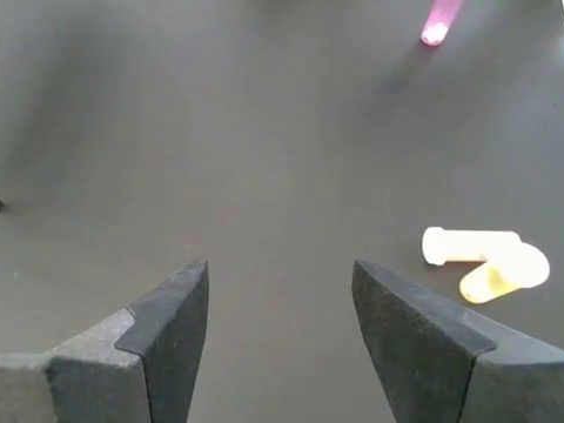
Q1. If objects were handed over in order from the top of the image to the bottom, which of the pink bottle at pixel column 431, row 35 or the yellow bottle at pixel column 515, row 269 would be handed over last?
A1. the yellow bottle

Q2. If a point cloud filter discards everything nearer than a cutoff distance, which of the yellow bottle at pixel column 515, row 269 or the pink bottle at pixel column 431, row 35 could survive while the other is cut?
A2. the pink bottle

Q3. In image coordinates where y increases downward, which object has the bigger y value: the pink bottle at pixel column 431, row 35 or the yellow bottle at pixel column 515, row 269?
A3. the yellow bottle

